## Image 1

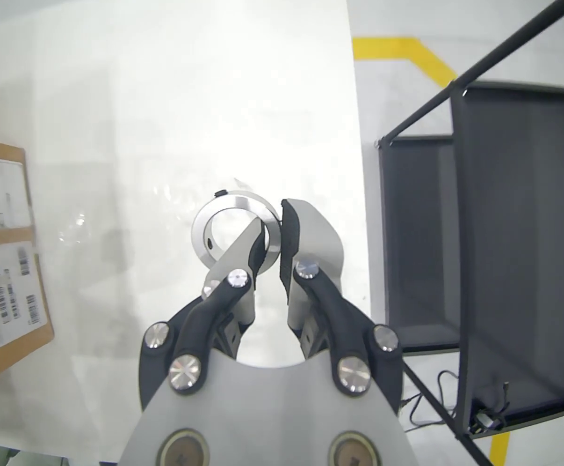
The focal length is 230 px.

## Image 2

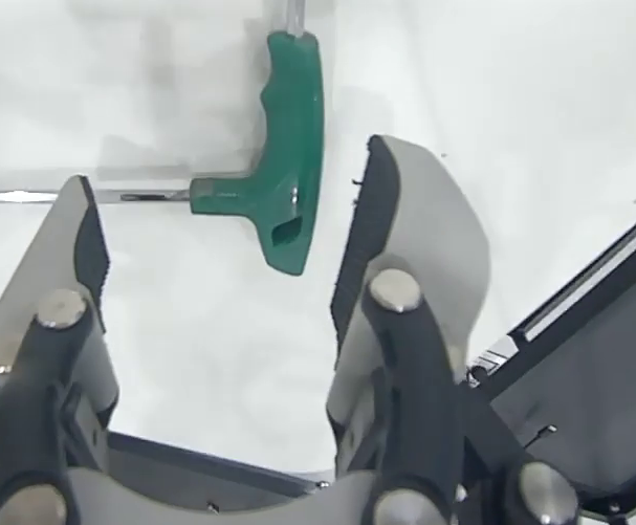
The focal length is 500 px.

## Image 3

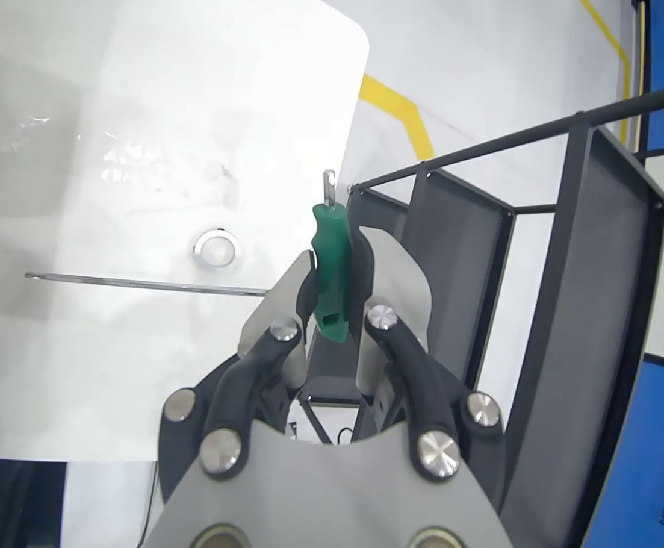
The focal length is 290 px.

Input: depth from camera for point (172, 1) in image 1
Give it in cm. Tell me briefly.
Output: That's 22 centimeters.
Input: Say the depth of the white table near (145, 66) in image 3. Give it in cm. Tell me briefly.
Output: I'd say 27 centimeters.
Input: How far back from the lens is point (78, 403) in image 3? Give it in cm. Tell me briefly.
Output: About 30 centimeters.
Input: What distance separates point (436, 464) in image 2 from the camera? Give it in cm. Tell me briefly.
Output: I'd say 7 centimeters.
